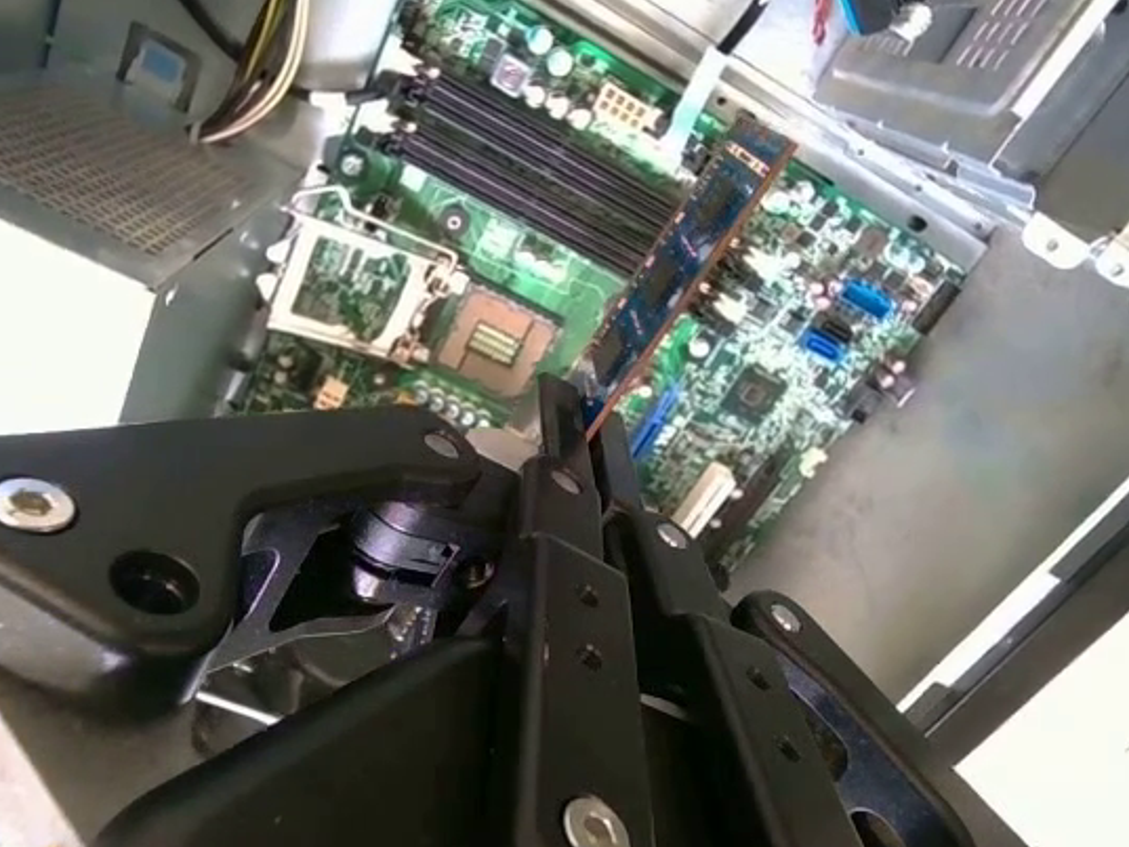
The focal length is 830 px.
- How far back from the lens is the processor chip @ (497, 345) in mm?
= 351
- What depth does the camera see the motherboard at in mm?
= 319
- Tell me if the processor chip @ (497, 345) would slide into a 50 mm opening without touching the sides. Yes or no?
= yes
- Any idea how far the motherboard @ (497, 209) is from the processor chip @ (497, 345) in mm?
= 58
